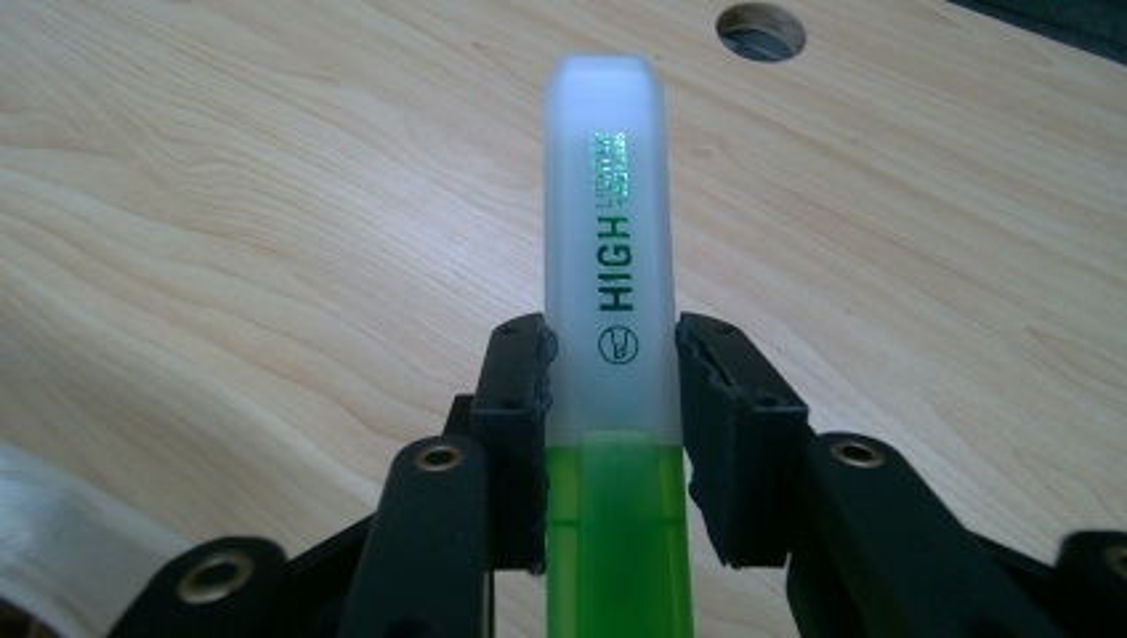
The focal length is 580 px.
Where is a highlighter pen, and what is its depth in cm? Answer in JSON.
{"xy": [620, 596], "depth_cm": 8.4}
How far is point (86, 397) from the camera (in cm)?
21.8
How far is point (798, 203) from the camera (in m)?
0.265
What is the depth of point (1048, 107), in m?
0.294
